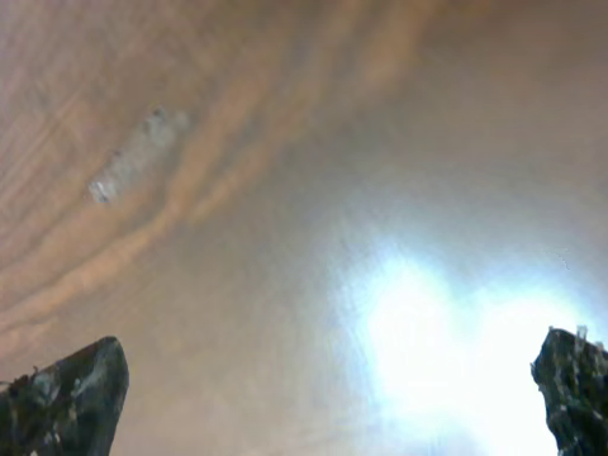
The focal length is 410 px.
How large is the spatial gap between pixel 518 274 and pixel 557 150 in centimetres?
5.9

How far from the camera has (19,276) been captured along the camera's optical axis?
0.958 feet

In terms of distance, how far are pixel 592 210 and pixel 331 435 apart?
19.5cm

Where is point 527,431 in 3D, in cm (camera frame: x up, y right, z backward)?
(-10.9, 12.0, -21.4)

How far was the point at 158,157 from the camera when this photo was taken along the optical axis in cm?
22.4

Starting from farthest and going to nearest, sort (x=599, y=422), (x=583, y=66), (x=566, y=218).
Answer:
(x=566, y=218)
(x=583, y=66)
(x=599, y=422)

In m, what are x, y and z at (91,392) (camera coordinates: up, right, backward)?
(-0.032, -0.042, -0.083)

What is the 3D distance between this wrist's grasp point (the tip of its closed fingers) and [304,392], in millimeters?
169

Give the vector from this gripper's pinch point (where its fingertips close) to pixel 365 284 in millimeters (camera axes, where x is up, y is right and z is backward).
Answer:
(5, 28, -118)

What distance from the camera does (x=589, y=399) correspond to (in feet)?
0.245

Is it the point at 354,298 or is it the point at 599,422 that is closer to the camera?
the point at 599,422

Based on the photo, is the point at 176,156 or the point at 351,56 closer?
the point at 351,56

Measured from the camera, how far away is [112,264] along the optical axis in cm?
26.2

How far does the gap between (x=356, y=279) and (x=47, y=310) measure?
0.743 feet

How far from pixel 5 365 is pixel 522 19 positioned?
41.4 cm

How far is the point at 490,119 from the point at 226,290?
165 mm

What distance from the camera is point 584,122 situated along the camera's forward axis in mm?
158

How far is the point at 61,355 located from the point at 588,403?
1.101ft

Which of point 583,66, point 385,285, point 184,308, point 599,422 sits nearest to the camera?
point 599,422

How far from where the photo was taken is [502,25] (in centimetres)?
15.5

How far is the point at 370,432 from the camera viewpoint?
24.7 centimetres

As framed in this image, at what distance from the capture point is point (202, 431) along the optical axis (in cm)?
29.3

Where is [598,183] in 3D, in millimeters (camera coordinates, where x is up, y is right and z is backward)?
(19, 123, -164)

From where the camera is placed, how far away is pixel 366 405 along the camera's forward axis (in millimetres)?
241

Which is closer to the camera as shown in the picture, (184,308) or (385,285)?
(385,285)

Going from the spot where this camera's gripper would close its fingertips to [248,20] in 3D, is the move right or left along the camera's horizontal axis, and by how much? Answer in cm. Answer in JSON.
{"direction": "left", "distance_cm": 2.9}

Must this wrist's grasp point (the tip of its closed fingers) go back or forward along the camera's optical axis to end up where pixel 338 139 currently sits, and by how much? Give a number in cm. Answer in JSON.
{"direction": "forward", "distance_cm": 9.6}
